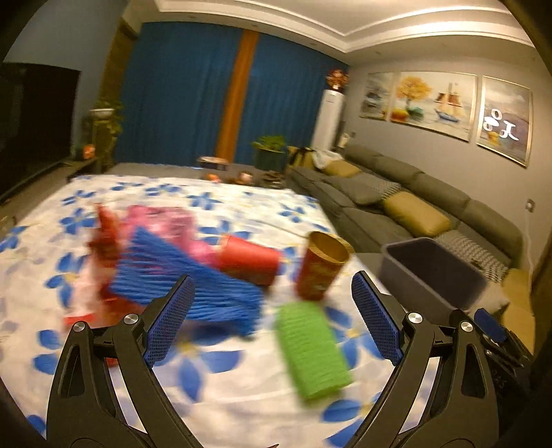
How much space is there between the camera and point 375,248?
1262mm

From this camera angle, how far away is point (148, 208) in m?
0.251

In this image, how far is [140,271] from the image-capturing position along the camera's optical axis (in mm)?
163

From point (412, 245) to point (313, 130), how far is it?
3.305 m

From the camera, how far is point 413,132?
1.902 meters

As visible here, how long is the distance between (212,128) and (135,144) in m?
1.264

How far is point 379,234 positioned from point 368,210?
484 mm

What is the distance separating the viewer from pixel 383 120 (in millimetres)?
2338

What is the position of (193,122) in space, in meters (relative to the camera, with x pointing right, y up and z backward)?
(-1.210, 1.454, -2.733)

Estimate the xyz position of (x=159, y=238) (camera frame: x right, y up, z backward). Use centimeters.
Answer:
(-11.9, -2.0, -19.6)

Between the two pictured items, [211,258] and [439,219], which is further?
[439,219]

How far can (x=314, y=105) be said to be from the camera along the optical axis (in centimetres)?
312.0

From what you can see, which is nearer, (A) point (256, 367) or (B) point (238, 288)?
(A) point (256, 367)

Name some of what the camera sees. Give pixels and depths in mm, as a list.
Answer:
- floral table (242,396): 138 mm

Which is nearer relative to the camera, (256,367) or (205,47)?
(256,367)

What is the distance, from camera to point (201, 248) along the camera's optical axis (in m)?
0.242

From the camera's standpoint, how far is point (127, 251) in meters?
0.162

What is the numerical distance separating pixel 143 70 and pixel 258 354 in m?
3.619
